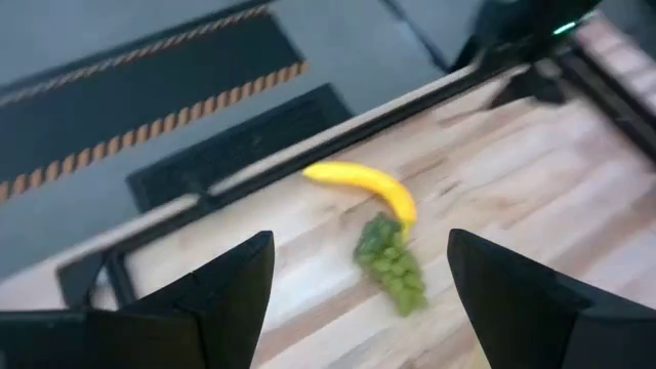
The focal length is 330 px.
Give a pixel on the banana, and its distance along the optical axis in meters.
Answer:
(365,185), 0.521 meters

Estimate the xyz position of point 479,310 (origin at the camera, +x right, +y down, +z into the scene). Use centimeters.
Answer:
(4.0, 3.2, 8.8)

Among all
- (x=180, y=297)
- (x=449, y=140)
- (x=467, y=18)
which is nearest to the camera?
(x=180, y=297)

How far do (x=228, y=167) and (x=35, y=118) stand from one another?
1.297 m

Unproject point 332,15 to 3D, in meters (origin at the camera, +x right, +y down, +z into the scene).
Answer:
(0.009, -0.964, 1.846)

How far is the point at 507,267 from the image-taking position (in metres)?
0.076

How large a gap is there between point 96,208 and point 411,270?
1.415 meters

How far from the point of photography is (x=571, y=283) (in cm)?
6.9

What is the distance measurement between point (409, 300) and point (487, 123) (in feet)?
1.190

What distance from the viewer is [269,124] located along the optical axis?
2.947 ft

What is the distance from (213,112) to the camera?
5.119ft

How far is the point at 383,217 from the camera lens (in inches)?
20.00

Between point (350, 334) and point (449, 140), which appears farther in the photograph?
point (449, 140)

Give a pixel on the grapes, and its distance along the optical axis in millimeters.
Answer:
[391,262], 458 millimeters

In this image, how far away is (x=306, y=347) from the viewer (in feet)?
1.473

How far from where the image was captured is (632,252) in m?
0.525

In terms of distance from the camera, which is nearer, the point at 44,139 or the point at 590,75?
the point at 590,75

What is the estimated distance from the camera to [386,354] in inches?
17.77

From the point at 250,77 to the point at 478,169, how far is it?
136.3cm
